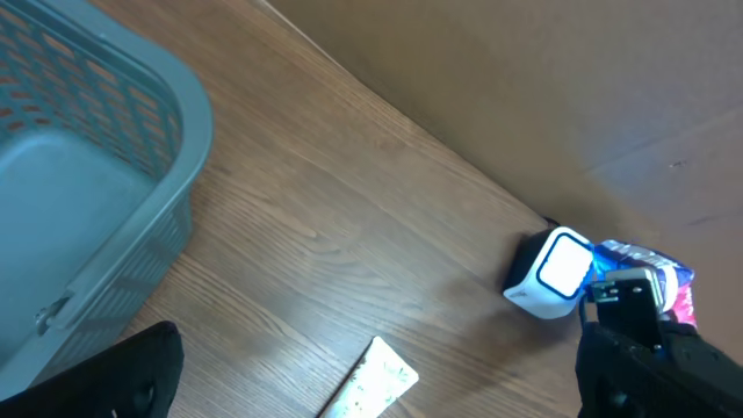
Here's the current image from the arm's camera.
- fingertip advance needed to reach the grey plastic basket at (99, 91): 0.255 metres
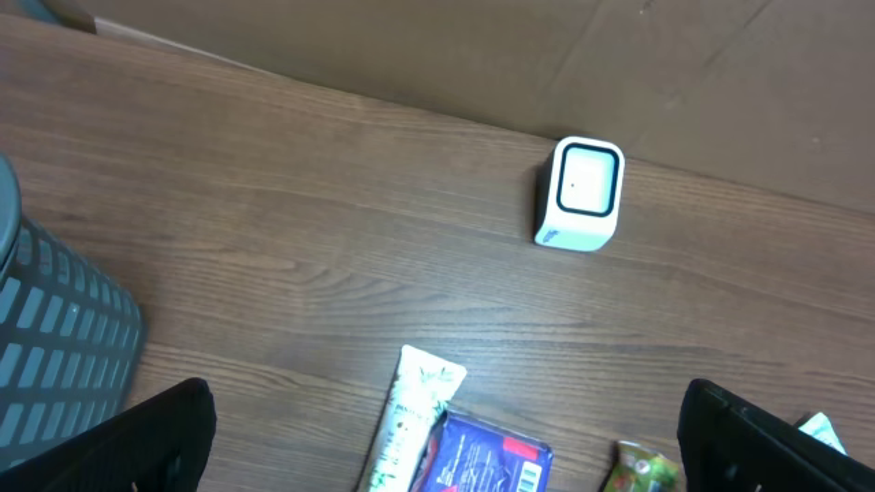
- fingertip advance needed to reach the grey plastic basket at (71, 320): 0.201 metres
